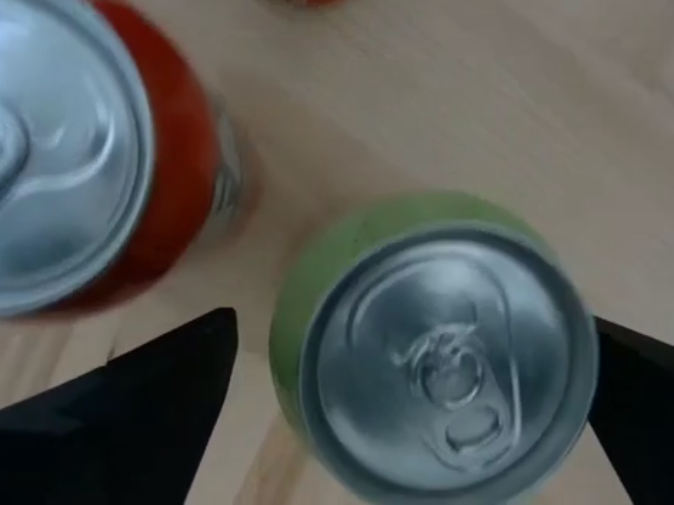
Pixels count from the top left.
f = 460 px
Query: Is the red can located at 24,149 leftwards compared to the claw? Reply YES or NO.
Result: YES
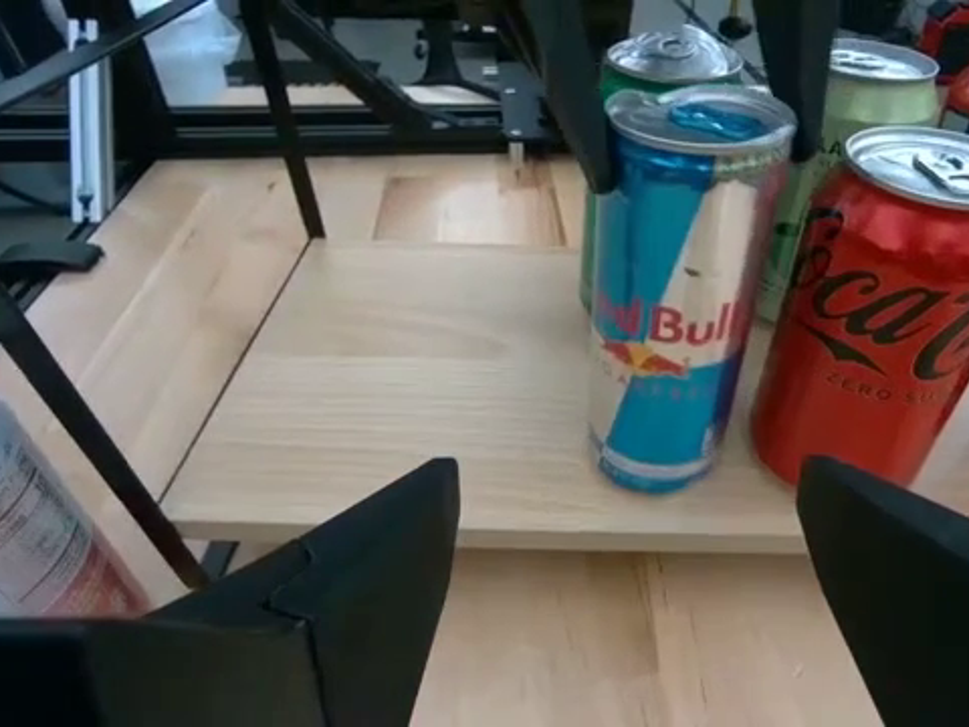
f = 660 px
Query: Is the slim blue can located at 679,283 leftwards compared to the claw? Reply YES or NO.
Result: NO
